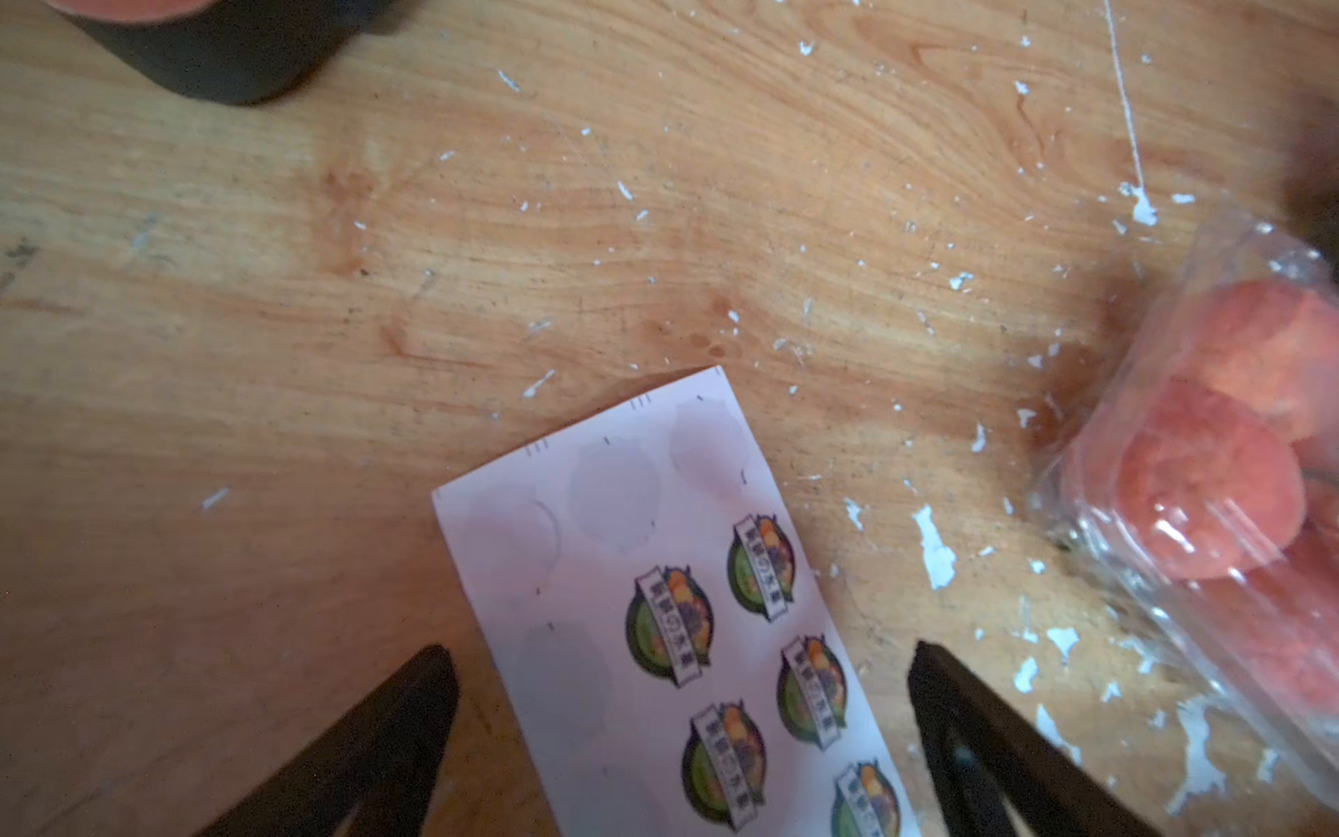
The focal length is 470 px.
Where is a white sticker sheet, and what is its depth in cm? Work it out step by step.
Position in the image: (637, 552)
Edge pixels: (518, 725), (822, 597)
Apparent size = sqrt((822 - 518)^2 + (725 - 597)^2) = 330 px
Actual size: about 7.4 cm
Depth = focal length * actual size / apparent size = 470 * 7.4 / 330 = 10.5 cm
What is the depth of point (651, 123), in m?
0.128
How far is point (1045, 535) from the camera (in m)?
0.132
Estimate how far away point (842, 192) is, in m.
0.137
